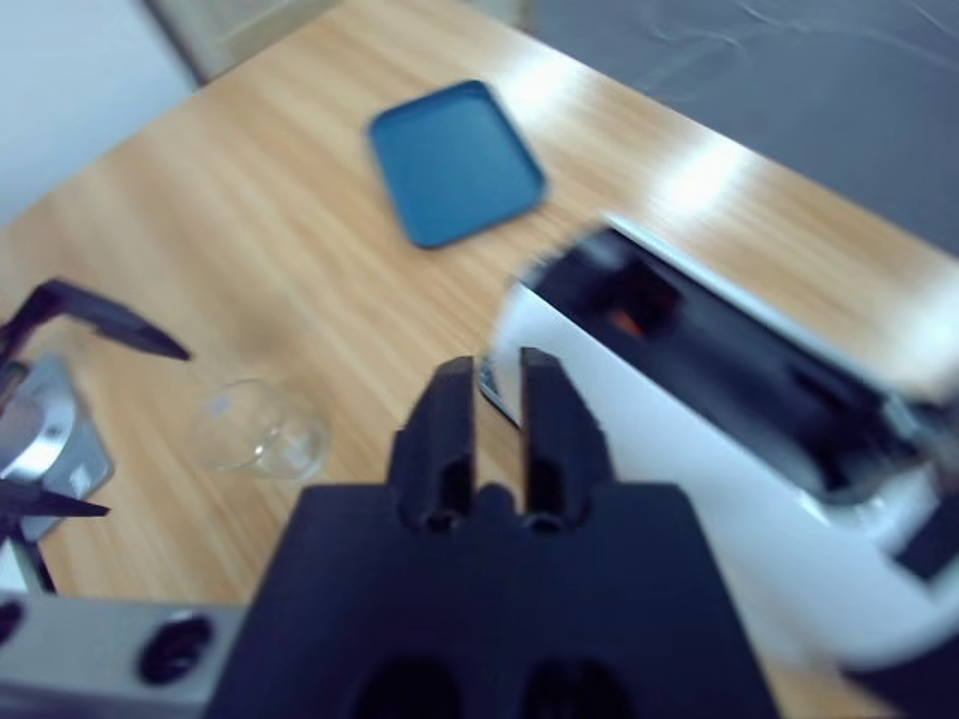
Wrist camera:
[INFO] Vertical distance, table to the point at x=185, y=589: 0 mm
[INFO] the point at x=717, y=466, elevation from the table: 216 mm
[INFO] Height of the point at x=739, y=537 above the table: 203 mm
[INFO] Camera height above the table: 383 mm
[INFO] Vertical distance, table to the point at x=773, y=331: 225 mm
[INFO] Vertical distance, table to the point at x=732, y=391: 227 mm
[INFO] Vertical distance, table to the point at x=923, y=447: 230 mm
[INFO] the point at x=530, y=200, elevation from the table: 0 mm
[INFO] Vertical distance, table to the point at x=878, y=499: 228 mm
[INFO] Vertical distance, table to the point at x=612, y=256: 224 mm
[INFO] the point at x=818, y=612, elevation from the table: 199 mm
